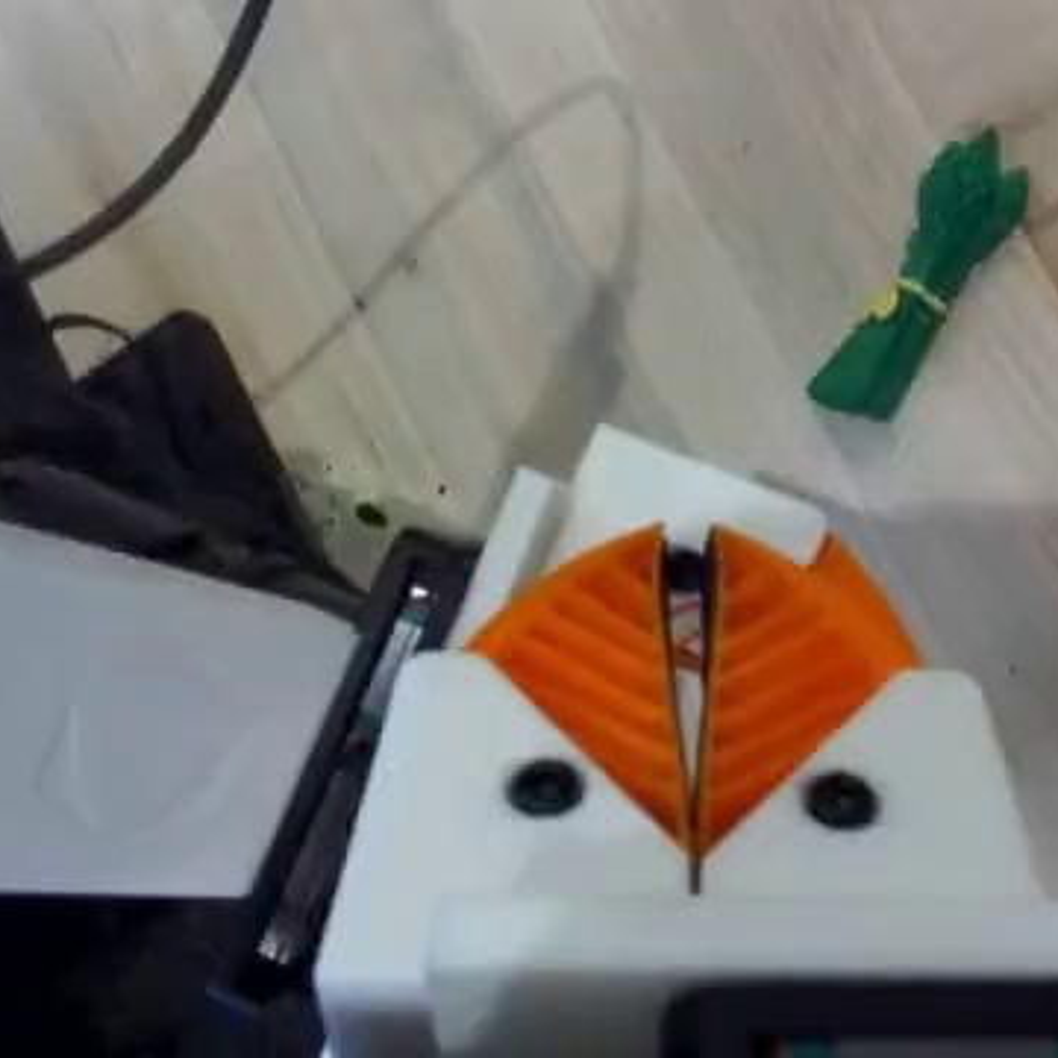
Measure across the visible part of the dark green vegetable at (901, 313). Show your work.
Real size ≈ 9.7 cm
Endpoints: (843, 412), (1000, 150)
Apparent size = √((1000 - 843)² + (412 - 150)²) = 305 px
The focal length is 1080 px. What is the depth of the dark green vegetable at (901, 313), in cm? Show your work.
Distance from the camera = focal length × real size / apparent size = 1080 × 9.7 / 305 = 34.3 cm
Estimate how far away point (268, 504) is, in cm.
42.4
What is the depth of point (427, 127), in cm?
42.2
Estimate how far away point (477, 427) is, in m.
0.42
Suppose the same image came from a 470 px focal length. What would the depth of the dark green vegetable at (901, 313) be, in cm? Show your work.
Distance from the camera = focal length × real size / apparent size = 470 × 9.7 / 305 = 14.9 cm
